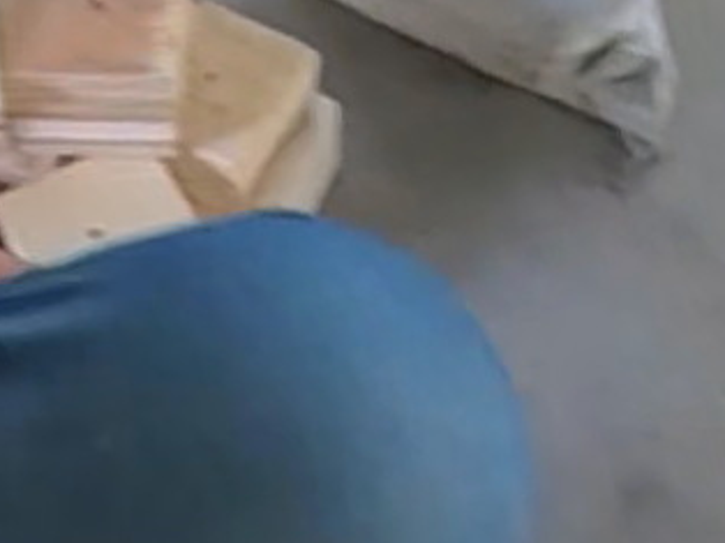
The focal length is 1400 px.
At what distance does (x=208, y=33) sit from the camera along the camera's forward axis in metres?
0.807

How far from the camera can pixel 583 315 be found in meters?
0.889

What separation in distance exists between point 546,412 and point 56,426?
22.33 inches

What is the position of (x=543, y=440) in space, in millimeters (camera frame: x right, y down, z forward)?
(106, 98, 837)

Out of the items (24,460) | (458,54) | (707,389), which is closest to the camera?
(24,460)

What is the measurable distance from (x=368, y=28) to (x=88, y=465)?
705 millimetres

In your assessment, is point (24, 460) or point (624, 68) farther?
point (624, 68)

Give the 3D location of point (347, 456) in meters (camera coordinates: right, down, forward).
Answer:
(-0.003, 0.040, 0.309)

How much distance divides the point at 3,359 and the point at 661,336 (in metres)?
0.637

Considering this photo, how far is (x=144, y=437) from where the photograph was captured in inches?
12.03

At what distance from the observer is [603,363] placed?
877 mm

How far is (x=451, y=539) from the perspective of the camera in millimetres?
315

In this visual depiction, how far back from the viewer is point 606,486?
0.838 metres

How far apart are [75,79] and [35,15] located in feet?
0.145

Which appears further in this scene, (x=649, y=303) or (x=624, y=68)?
(x=624, y=68)

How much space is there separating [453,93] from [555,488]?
0.292 meters

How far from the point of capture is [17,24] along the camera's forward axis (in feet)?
2.353

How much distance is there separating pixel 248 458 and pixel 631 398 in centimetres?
60.0

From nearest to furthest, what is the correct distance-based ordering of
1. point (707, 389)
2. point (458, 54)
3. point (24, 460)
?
point (24, 460), point (707, 389), point (458, 54)

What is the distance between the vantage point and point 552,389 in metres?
0.853

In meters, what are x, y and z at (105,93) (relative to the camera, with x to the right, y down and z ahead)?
(-0.133, -0.092, 0.717)

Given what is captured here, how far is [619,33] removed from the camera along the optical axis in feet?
3.261
